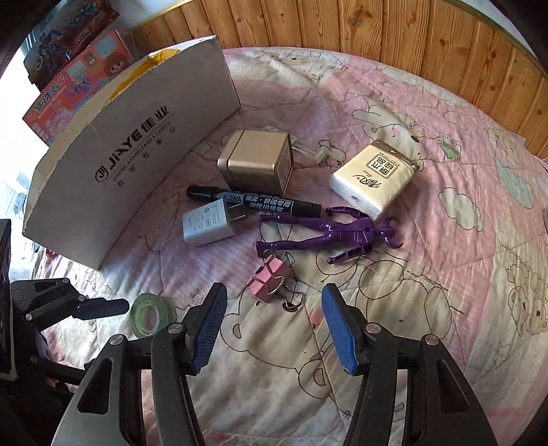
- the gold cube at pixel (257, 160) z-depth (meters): 0.157
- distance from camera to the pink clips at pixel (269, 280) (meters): 0.150
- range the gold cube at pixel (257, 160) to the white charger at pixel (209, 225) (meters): 0.066
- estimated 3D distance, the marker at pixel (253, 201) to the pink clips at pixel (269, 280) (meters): 0.071
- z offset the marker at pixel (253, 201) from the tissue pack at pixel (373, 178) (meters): 0.026
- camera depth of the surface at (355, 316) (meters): 0.086
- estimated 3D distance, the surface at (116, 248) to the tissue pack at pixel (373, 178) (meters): 0.285
